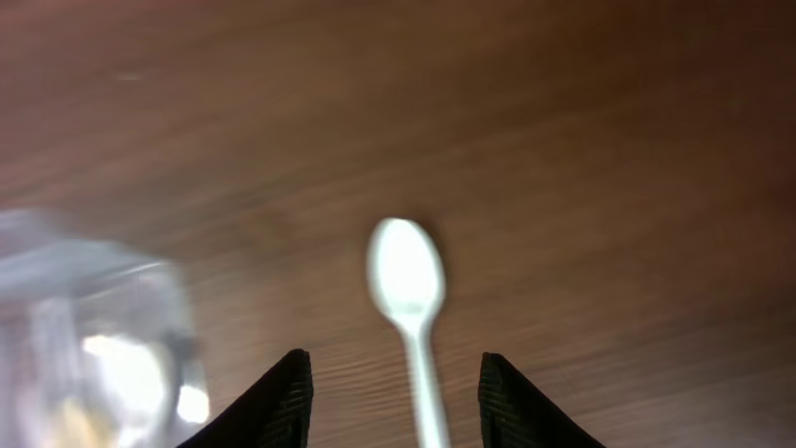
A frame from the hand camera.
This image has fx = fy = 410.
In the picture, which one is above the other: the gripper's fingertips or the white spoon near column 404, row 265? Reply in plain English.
In the picture, the white spoon near column 404, row 265 is above the gripper's fingertips.

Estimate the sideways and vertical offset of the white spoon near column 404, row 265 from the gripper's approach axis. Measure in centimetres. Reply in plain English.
To center the white spoon near column 404, row 265 on the tool axis, the gripper moves 0.5 centimetres right and 5.5 centimetres down.

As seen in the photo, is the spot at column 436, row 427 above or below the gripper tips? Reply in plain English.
In the photo, the spot at column 436, row 427 is below the gripper tips.

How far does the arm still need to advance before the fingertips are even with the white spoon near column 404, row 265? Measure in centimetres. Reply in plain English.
In the pointing direction, the distance still to close between the jaws and the white spoon near column 404, row 265 is 14.1 centimetres.

